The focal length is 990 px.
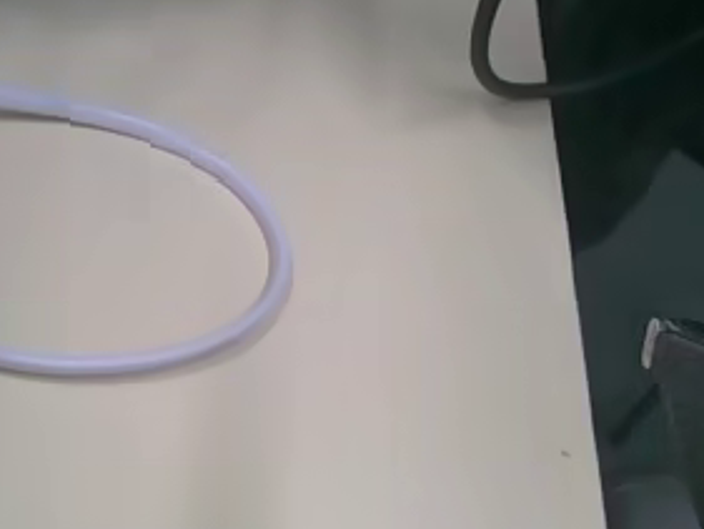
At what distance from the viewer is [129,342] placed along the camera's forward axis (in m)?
0.22

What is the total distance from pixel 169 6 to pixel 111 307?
116 mm

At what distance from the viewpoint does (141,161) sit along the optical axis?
0.839 feet

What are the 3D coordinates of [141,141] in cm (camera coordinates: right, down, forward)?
(-5.6, -3.3, 26.1)

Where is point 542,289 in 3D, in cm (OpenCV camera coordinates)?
(5.4, 0.7, 29.2)

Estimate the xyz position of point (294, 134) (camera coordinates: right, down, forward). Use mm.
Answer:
(-17, -38, 287)

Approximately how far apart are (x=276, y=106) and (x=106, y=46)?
0.05 meters

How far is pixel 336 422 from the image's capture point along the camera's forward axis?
0.756ft

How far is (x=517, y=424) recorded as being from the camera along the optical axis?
0.25 meters

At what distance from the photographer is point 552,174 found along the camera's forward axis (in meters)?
0.33

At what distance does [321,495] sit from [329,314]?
5.0 cm

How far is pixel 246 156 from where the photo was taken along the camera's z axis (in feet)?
0.90

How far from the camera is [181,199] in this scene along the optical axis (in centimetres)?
25.4

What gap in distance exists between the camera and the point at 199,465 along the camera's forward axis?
0.683 ft

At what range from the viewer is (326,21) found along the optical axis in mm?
326

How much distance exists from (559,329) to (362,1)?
133 mm
